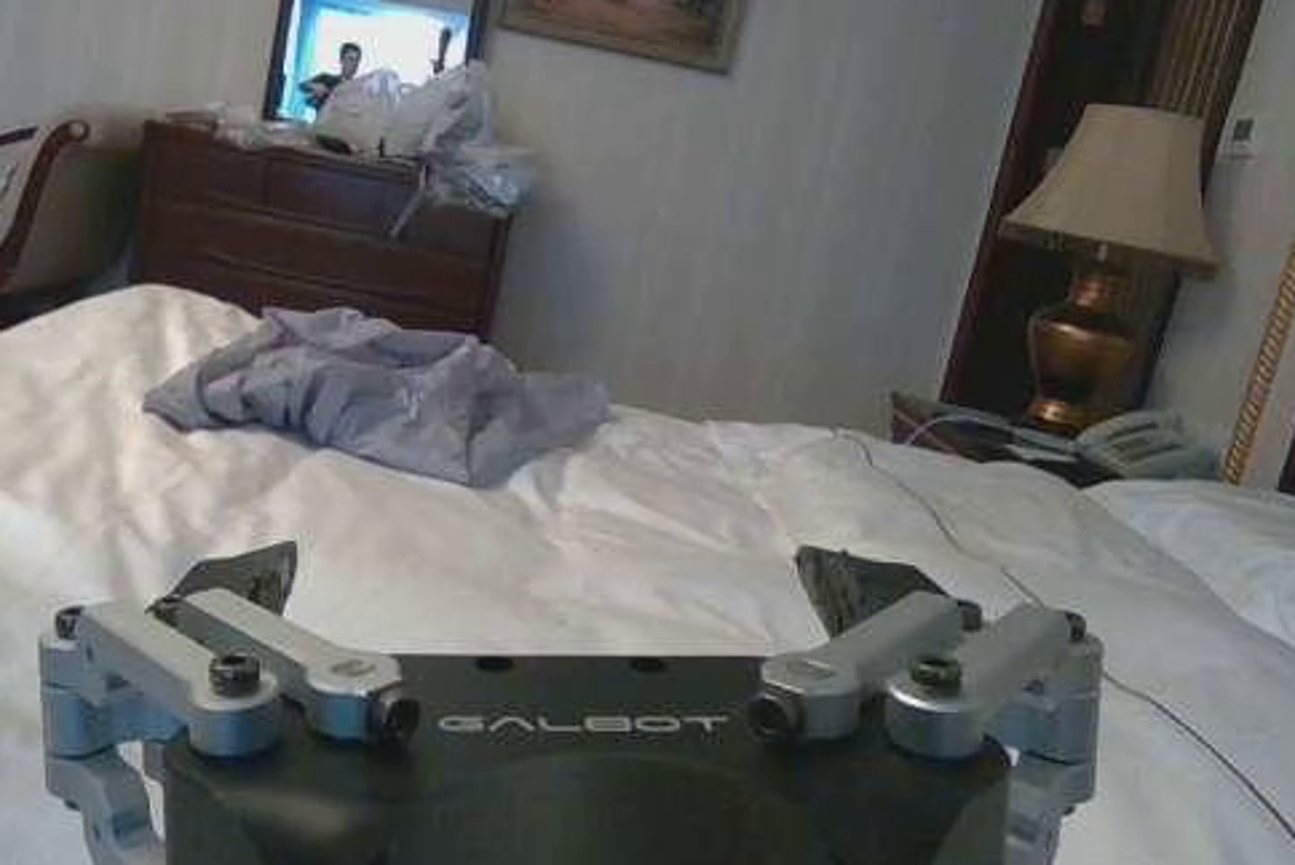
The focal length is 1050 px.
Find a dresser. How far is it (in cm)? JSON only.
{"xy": [260, 228], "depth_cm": 322.7}
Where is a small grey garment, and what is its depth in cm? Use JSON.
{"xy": [421, 403], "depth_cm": 123.7}
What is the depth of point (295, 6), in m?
3.585
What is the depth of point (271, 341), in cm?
132.4
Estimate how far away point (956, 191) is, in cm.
356.7
